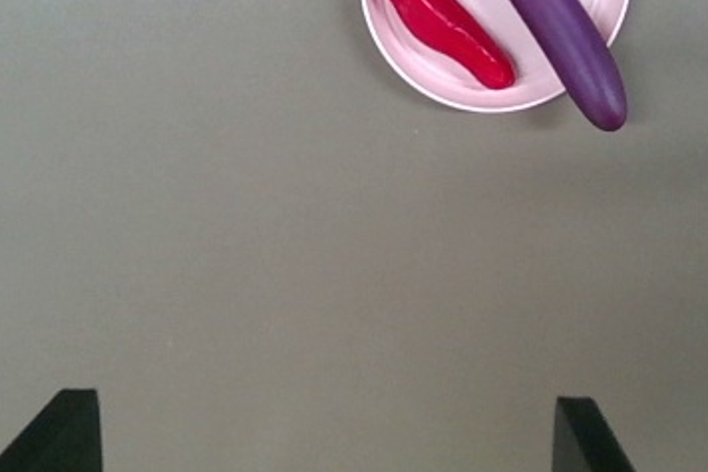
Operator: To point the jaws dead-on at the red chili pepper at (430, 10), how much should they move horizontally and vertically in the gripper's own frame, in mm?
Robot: right 49; up 127
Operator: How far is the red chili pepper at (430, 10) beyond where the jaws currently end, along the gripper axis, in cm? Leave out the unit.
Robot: 40.2
